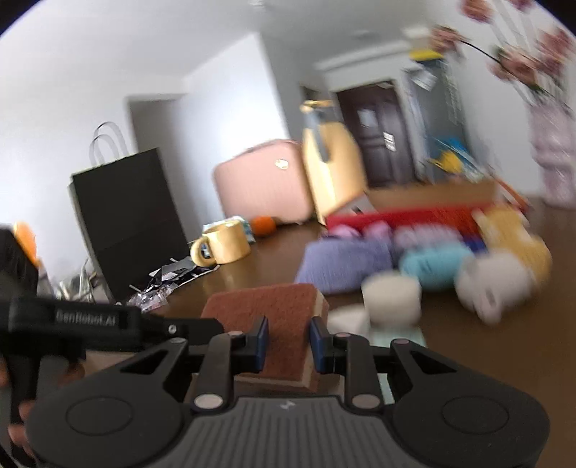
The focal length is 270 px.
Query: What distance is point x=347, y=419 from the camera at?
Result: 5.0 centimeters
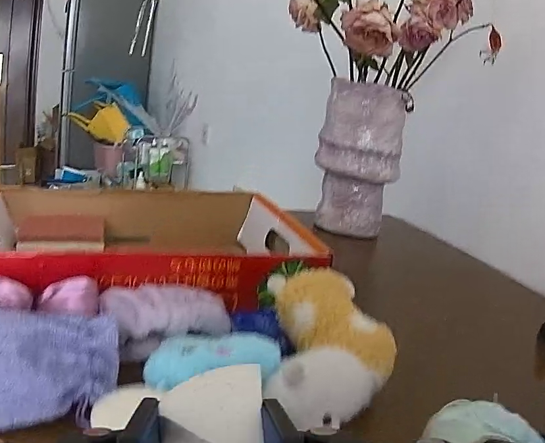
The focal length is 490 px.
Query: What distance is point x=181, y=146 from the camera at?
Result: 221.0 centimeters
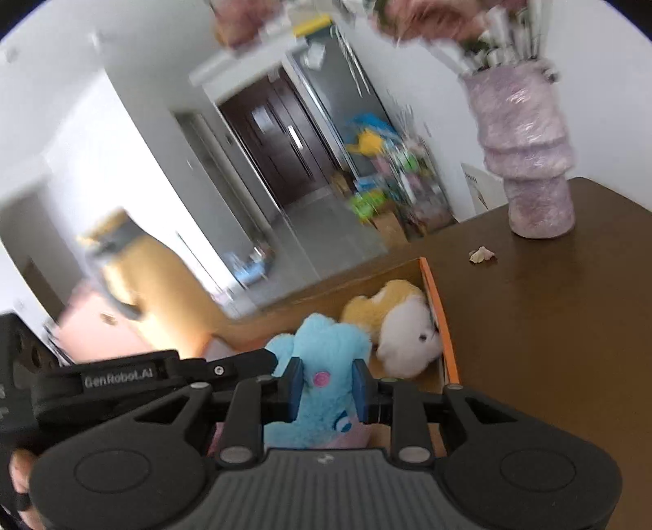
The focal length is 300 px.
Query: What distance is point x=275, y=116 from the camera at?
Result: 384.4 centimeters
